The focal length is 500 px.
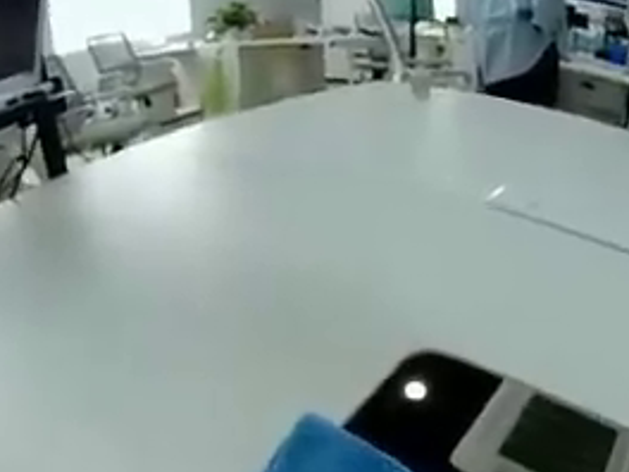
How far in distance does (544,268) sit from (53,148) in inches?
29.28

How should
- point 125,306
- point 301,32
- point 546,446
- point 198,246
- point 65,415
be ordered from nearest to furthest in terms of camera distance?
point 546,446 < point 65,415 < point 125,306 < point 198,246 < point 301,32

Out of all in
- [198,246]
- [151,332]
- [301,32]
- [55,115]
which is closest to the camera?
[151,332]

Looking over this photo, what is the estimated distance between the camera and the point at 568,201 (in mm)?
436

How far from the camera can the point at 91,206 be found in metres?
0.456

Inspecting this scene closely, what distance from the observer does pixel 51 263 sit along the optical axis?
34.9 centimetres

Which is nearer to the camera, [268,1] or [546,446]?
[546,446]

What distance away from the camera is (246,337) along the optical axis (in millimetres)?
251

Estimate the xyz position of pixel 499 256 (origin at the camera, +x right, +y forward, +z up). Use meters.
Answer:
(0.126, 0.328, -0.009)

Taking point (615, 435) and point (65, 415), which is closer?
point (615, 435)

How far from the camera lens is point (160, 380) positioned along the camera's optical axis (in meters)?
0.221

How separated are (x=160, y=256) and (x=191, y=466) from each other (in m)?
0.194

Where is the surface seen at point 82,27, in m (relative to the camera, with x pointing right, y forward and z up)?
(-2.295, 4.562, 2.335)

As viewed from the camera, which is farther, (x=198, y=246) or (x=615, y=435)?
(x=198, y=246)

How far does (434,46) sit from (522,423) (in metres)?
5.147

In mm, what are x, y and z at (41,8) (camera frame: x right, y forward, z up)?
(-328, 530, 316)

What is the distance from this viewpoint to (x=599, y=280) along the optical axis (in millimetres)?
304

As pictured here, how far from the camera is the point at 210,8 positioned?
18.362 ft

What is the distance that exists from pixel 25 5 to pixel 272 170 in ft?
1.377

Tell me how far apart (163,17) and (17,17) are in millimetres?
5320

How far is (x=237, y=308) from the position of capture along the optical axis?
27.5 centimetres

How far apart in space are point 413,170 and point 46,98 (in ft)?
1.449

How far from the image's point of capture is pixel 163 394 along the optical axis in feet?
0.699
